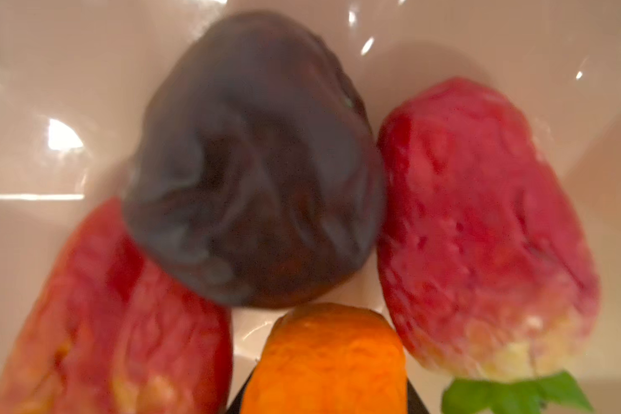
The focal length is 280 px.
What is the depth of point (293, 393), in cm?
5.7
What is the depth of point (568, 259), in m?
0.060
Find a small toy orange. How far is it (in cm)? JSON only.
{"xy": [324, 393], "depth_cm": 5.7}
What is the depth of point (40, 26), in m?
0.069
